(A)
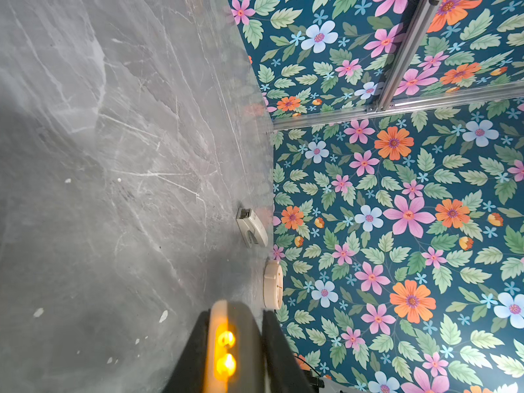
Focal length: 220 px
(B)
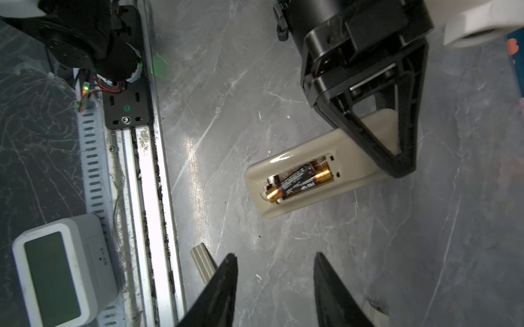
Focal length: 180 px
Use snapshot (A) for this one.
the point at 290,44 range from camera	59 centimeters
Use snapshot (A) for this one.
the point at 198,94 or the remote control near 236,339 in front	the remote control near 236,339
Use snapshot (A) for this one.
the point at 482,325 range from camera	70 centimeters
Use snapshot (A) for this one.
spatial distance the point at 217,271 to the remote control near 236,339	28 centimeters
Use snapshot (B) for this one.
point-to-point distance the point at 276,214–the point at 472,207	43 centimeters
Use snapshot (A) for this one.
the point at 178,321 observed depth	24 centimeters
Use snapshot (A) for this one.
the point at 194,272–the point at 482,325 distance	88 centimeters
